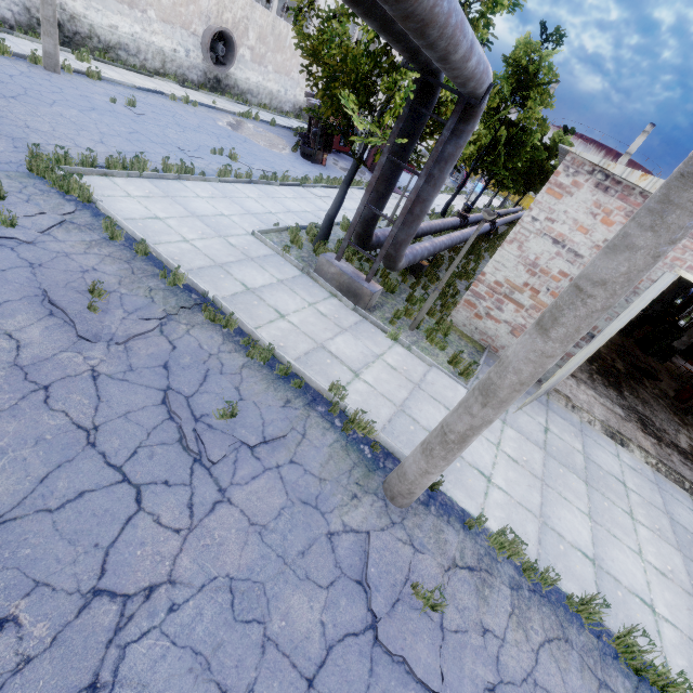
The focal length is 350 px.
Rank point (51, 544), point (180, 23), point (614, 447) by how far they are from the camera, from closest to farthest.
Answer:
point (51, 544) → point (614, 447) → point (180, 23)

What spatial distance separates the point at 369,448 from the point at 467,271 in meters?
11.4

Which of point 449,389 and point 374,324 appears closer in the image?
point 449,389

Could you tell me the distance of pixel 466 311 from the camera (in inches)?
406

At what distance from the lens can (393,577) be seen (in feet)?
13.6

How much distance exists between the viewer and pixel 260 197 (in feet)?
38.9

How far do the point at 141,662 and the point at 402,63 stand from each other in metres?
11.1

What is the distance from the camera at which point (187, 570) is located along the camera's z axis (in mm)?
3391

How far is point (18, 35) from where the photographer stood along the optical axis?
559 inches

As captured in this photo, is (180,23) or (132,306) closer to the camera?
(132,306)

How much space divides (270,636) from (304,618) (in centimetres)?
37

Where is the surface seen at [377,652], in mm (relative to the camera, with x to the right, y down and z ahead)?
(315, 3117, 3531)

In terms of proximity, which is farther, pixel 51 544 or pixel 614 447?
pixel 614 447

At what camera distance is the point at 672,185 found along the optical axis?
2.55 m

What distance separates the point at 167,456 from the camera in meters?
4.12

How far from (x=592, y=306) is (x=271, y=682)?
4308mm

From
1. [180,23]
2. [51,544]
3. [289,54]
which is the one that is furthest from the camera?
[289,54]

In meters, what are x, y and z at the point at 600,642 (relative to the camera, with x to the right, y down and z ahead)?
(3.41, 3.98, 4.66)

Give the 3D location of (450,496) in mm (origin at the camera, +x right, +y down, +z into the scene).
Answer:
(1653, 2372, 5480)

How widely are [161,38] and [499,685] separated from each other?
27704mm

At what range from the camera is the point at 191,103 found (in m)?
18.1

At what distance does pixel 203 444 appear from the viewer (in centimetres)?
439

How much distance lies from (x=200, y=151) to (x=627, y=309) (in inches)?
559
